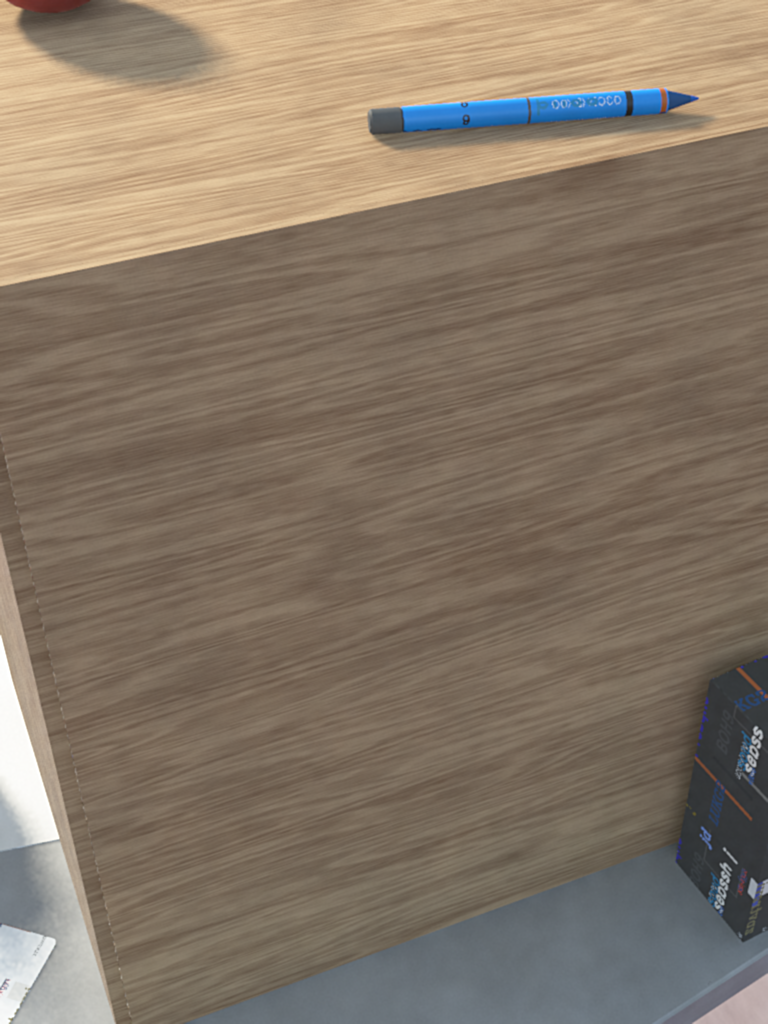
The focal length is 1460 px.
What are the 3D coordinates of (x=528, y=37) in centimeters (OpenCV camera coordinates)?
(6.6, -21.8, 67.0)

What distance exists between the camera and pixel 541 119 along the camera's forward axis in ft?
1.956

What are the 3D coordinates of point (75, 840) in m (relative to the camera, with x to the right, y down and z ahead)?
(-0.147, 0.157, 0.697)

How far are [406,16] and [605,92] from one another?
0.451 ft

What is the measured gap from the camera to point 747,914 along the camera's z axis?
83.8 centimetres

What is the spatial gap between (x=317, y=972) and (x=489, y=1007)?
0.100 metres

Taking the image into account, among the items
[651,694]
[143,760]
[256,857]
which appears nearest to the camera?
[143,760]

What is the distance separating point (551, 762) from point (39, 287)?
42.2cm

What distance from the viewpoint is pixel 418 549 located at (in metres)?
0.664

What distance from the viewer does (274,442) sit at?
0.594 m

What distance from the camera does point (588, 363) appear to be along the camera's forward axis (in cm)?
63.6

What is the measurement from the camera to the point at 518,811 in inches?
32.33

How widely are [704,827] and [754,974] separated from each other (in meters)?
0.093

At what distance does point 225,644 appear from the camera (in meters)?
0.652

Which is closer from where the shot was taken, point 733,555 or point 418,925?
point 733,555

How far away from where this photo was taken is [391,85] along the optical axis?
2.070 ft

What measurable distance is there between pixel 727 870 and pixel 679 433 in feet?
0.972

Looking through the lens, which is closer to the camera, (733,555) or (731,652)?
(733,555)

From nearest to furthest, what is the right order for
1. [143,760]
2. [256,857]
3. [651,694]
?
[143,760], [256,857], [651,694]

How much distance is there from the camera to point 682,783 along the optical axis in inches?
34.29

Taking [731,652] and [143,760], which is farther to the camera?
[731,652]

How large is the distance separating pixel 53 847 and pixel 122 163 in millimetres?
494

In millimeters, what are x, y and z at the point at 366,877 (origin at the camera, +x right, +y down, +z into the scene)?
(-10, 201, 802)
